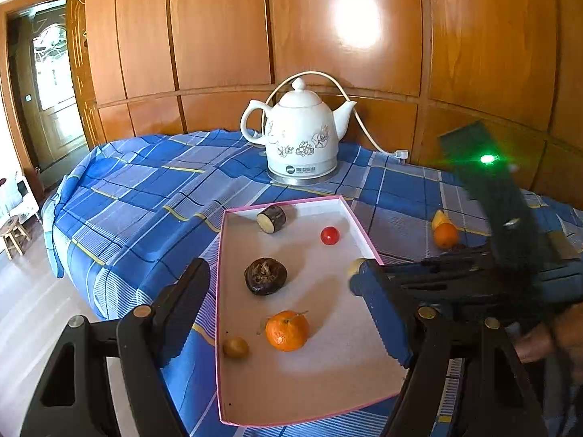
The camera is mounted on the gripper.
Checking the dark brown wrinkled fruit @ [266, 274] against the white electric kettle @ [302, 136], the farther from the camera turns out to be the white electric kettle.
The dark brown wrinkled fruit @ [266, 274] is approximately 4.8 cm in width.
